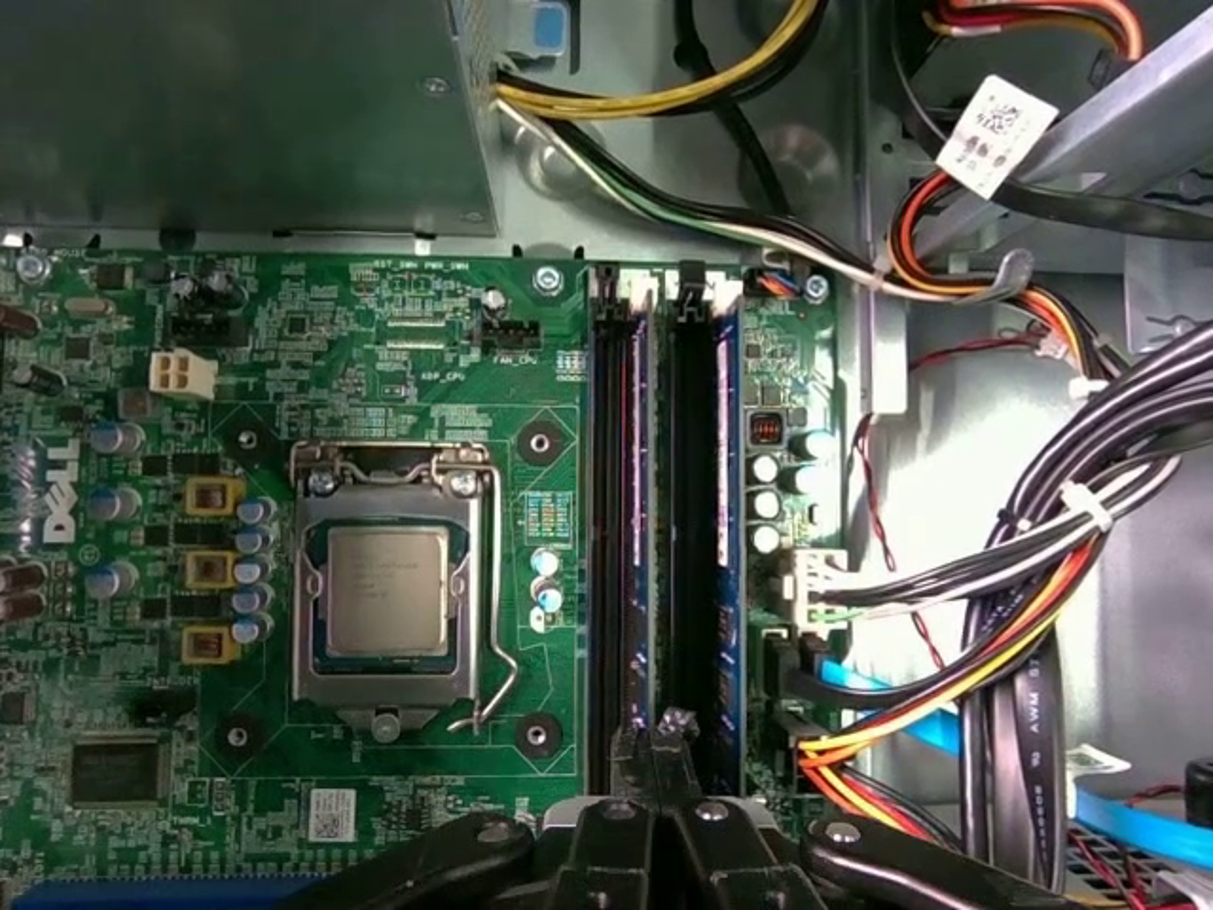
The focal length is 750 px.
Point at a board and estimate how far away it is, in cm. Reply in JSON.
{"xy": [364, 349], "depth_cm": 19.6}
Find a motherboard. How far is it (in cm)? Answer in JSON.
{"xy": [368, 529], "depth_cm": 18.8}
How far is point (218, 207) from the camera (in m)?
0.189
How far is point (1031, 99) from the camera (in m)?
0.125
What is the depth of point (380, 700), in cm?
18.6
